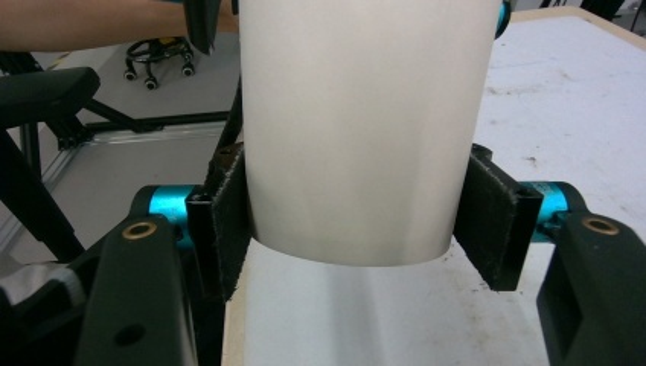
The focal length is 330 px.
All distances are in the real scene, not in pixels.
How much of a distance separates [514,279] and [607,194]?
25.8 centimetres

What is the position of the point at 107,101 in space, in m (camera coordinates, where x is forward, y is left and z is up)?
(1.935, 1.266, 0.484)

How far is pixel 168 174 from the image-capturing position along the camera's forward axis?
4.603ft

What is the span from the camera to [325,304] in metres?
0.22

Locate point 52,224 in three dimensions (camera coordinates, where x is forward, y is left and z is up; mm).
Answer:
(498, 410, -63)

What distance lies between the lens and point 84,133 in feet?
5.38

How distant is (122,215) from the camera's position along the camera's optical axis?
1.26 meters

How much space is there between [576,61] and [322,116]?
1.624 feet

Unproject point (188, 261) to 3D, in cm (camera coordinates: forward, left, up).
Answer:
(8.0, 3.3, -1.9)

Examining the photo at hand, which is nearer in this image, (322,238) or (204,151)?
(322,238)

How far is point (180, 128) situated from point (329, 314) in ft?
5.35

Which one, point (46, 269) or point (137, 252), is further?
point (46, 269)

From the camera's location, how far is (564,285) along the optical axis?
0.234ft

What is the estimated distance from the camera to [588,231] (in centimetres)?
7.0

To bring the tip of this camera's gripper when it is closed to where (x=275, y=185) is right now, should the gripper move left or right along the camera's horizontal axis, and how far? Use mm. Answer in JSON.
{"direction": "left", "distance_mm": 21}

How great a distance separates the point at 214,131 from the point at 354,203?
1.63 meters

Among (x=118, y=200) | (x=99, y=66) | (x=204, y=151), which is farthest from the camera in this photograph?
(x=99, y=66)

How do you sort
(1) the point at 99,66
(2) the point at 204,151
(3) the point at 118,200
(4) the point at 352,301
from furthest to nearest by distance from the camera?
(1) the point at 99,66 → (2) the point at 204,151 → (3) the point at 118,200 → (4) the point at 352,301

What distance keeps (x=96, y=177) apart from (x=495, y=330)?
65.06 inches

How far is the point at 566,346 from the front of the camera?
6.7 cm

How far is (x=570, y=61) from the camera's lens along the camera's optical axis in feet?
1.38

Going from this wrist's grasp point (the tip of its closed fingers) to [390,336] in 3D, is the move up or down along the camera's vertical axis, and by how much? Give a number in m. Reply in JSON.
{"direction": "down", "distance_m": 0.086}

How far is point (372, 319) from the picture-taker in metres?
0.21

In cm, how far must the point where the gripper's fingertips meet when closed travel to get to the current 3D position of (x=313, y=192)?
3.4

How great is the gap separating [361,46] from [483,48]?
0.03 m

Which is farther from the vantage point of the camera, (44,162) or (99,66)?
(99,66)

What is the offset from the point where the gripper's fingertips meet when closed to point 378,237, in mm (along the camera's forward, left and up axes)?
(-30, -5, -5)
